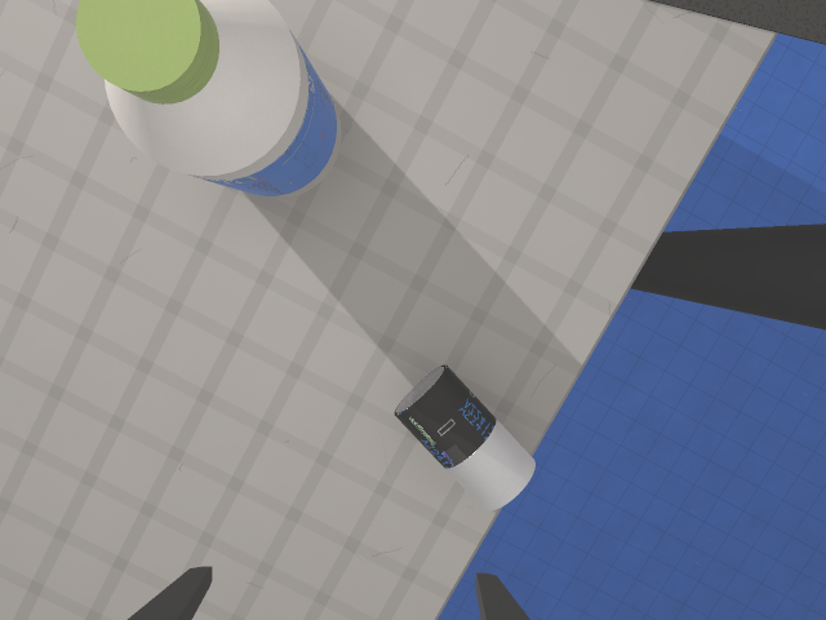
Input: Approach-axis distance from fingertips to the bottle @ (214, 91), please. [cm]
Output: 3.0 centimetres forward.
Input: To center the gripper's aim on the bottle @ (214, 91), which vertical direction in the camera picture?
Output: The answer is up.
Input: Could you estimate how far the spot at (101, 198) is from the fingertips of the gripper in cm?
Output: Something like 22.1 centimetres.
